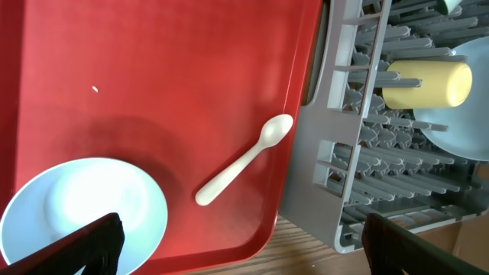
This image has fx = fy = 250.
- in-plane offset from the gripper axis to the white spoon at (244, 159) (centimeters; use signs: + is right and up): -0.1, -8.5
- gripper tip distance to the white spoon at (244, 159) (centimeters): 20.9
